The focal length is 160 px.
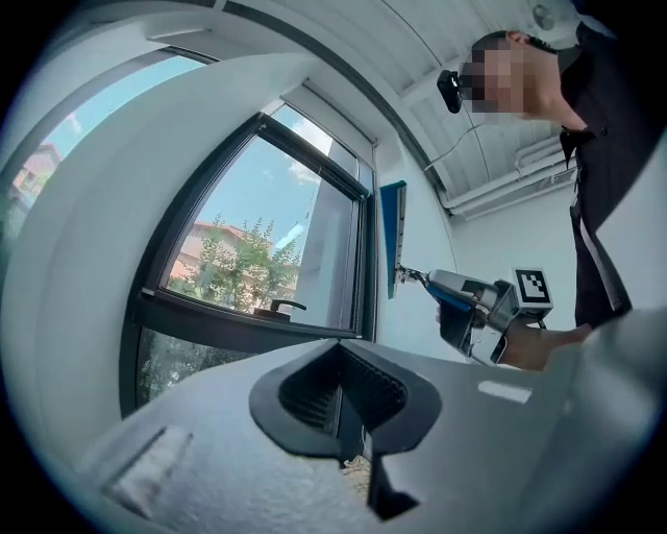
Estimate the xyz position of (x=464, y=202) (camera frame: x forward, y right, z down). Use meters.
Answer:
(1.511, 1.538, -0.731)

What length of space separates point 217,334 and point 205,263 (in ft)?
0.75

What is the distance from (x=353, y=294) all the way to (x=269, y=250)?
38.9cm

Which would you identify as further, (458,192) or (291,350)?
(458,192)

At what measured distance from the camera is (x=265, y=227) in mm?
572

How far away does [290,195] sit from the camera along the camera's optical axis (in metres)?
0.67

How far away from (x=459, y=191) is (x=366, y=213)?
1862mm

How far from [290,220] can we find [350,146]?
628mm

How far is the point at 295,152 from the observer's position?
24.83 inches

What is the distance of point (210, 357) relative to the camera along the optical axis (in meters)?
0.32

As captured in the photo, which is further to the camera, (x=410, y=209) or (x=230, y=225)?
(x=410, y=209)

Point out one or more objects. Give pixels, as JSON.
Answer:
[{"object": "squeegee", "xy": [392, 238]}]

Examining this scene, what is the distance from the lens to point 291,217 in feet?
2.16

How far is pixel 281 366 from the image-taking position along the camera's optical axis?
70mm

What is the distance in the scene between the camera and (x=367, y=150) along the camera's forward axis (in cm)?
99.6

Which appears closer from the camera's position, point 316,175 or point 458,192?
point 316,175

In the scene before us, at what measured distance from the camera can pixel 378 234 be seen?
2.531 ft

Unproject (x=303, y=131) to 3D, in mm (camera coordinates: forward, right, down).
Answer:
(710, -177, -728)
